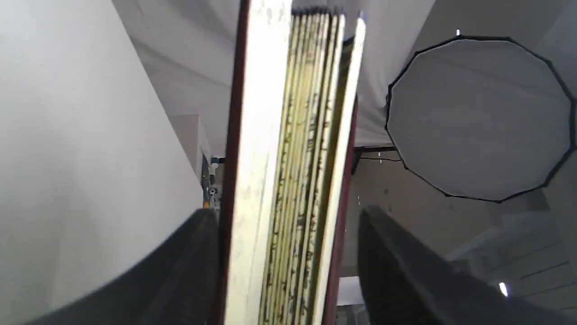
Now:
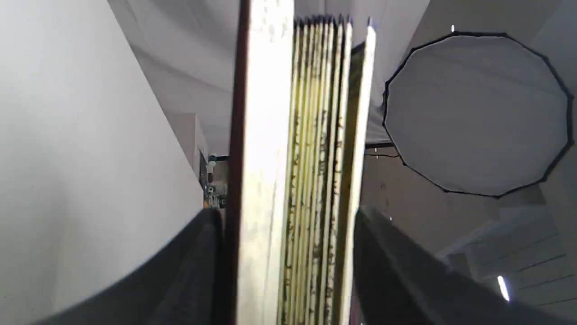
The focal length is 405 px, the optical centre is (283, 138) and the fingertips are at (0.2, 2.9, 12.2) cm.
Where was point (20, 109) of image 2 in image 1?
[23, 104]
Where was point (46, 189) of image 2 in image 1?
[49, 183]
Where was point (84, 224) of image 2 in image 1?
[86, 219]
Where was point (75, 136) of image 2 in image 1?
[77, 131]
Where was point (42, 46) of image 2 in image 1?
[42, 43]
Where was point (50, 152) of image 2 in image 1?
[53, 147]
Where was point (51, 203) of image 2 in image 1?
[54, 197]
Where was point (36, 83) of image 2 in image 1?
[38, 79]
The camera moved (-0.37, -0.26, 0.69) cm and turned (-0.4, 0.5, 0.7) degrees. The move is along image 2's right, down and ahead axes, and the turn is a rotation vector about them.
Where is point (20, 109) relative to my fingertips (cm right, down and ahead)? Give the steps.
Same point in image 1: (23, 104)
Lens distortion: small
Corrected for the turn = (23, 104) rotated by (0.4, -0.5, -0.7) degrees = (17, 104)
Disparity in y = 104 - 109 = -5 px, too small to triangulate
Depth ≈ 21.9 cm
Right of the camera = (x - centre x) * depth / focal length = (20 - 283) * 21.9 / 405 = -14.2 cm
Down from the camera = (y - centre y) * depth / focal length = (109 - 138) * 21.9 / 405 = -1.6 cm
Offset = (right, down, depth) - fingertips = (-14.2, -1.6, 21.9) - (0.2, 2.9, 12.2) = (-14.4, -4.5, 9.7) cm
Would the fingertips close on that exact spot? no
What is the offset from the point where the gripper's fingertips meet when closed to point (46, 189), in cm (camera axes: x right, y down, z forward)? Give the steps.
Same point in image 1: (49, 183)
Lens distortion: small
Corrected for the turn = (49, 183) rotated by (0.4, -0.5, -0.7) degrees = (45, 183)
Disparity in y = 183 - 189 = -6 px, too small to triangulate
Depth ≈ 24.1 cm
Right of the camera = (x - centre x) * depth / focal length = (46 - 283) * 24.1 / 405 = -14.1 cm
Down from the camera = (y - centre y) * depth / focal length = (189 - 138) * 24.1 / 405 = 3.0 cm
Offset = (right, down, depth) - fingertips = (-14.1, 3.0, 24.1) - (0.2, 2.9, 12.2) = (-14.3, 0.1, 11.9) cm
Would the fingertips close on that exact spot? no
